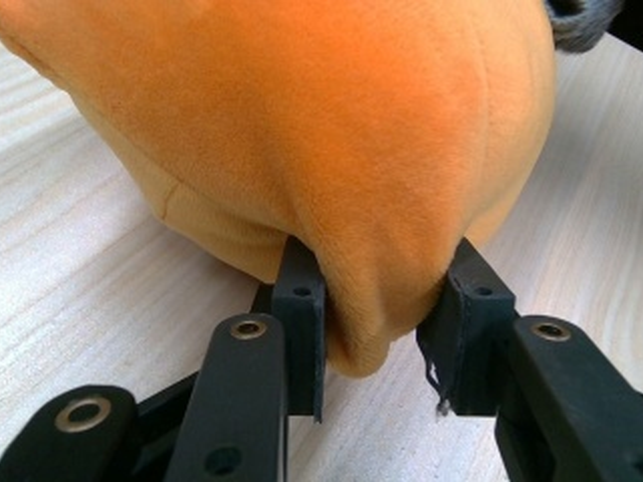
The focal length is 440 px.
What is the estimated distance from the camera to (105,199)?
0.146m

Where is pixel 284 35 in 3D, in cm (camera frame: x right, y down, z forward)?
(-0.6, -3.2, 6.8)

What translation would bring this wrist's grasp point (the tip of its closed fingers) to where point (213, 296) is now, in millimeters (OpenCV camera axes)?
(-46, 10, 22)

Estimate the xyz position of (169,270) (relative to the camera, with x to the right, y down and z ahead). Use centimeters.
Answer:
(-4.7, 0.9, 13.7)

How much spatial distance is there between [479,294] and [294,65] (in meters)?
0.050

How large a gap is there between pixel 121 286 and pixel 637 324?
7.50 inches

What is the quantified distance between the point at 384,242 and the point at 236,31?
0.042 m

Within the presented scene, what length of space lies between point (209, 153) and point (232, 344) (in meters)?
0.035

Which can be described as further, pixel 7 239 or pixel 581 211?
pixel 581 211

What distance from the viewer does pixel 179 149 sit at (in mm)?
81

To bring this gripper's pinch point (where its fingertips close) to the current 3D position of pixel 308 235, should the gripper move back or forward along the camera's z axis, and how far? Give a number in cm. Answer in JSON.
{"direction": "back", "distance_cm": 3.3}

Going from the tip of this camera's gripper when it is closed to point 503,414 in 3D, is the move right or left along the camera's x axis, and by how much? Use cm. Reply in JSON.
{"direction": "right", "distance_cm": 1.7}

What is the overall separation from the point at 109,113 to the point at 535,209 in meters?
0.178

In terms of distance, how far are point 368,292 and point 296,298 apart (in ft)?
0.047

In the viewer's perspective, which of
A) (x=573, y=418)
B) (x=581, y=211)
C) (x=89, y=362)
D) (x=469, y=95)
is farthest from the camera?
(x=581, y=211)

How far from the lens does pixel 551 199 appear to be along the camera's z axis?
202mm

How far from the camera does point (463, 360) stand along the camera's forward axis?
0.248 ft

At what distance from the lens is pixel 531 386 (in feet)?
0.198

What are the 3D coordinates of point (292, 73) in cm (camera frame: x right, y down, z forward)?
(-0.5, -2.7, 6.9)

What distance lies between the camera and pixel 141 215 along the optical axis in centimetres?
14.6

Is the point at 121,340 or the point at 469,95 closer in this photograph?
the point at 469,95

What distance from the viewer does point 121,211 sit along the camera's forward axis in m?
0.145

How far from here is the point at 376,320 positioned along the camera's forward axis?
0.274ft

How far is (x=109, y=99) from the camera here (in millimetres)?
79

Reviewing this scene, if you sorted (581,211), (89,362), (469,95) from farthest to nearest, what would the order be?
(581,211), (89,362), (469,95)

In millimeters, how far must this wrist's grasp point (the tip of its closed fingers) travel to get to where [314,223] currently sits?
40
